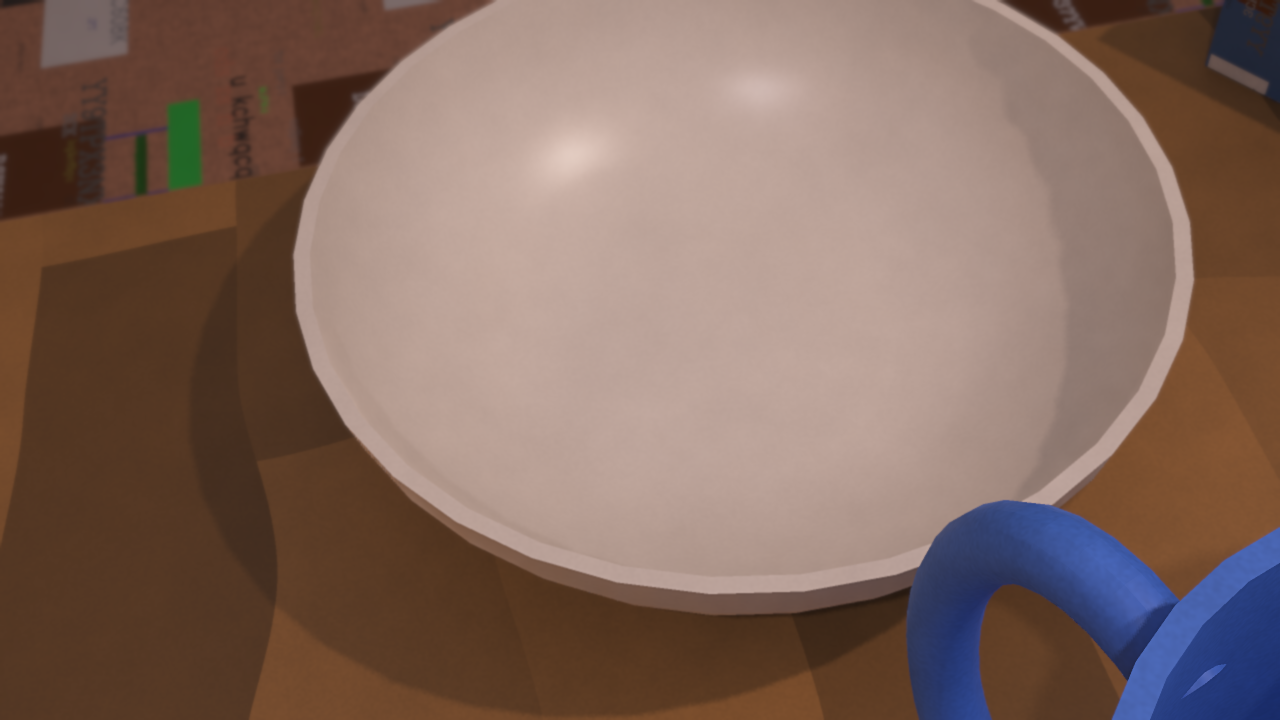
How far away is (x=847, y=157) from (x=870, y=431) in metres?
0.07

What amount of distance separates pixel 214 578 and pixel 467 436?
5.4 centimetres

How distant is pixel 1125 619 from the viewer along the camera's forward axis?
0.537 ft

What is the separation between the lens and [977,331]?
0.31 meters

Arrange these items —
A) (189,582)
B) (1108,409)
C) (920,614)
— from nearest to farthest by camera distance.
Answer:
(920,614) < (1108,409) < (189,582)

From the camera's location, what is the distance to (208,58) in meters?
1.45

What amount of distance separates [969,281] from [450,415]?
110mm

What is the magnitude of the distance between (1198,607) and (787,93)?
215 mm

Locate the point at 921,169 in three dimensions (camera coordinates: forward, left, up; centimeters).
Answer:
(33.1, -6.1, 4.1)

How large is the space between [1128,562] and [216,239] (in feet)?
0.78

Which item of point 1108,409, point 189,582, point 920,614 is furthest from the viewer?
point 189,582

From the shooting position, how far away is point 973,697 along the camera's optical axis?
0.704 feet

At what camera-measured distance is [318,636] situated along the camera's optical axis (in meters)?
0.28

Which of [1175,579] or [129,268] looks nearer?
[1175,579]

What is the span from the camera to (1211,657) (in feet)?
0.52

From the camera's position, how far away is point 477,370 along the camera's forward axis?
0.31m

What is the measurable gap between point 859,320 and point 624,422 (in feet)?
0.18

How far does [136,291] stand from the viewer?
33.7 cm

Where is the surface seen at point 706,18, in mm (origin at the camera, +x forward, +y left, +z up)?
(341, -15, 76)

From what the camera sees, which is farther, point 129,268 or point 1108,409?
point 129,268

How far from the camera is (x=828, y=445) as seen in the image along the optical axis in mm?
296

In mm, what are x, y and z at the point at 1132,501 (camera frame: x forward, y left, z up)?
(289, -92, -27)

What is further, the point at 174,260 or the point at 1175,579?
the point at 174,260
